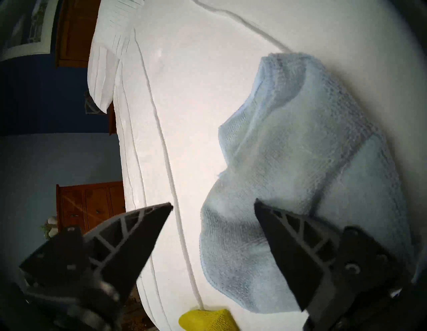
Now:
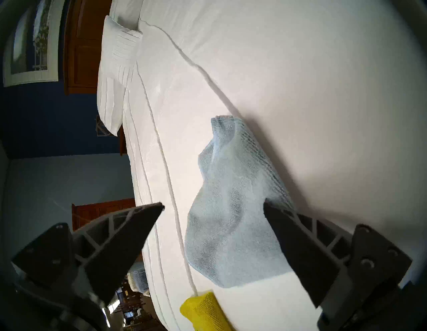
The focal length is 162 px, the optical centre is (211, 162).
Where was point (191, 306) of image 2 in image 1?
[196, 324]
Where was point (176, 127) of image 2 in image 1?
[183, 94]
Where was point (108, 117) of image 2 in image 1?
[98, 91]
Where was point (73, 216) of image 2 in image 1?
[57, 197]
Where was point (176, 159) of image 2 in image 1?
[180, 135]
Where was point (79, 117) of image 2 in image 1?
[67, 92]
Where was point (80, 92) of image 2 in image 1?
[71, 65]
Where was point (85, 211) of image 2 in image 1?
[69, 192]
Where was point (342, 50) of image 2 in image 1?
out of view
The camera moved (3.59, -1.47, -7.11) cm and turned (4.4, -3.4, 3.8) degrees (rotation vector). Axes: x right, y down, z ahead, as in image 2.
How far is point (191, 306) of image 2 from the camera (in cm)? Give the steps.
Match in image 1: (196, 324)
Lens distortion: too large to triangulate
Depth by eye ≈ 22.5 cm
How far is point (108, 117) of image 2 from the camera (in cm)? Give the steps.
Match in image 1: (98, 91)
Lens distortion: too large to triangulate
Depth by eye ≈ 119.0 cm
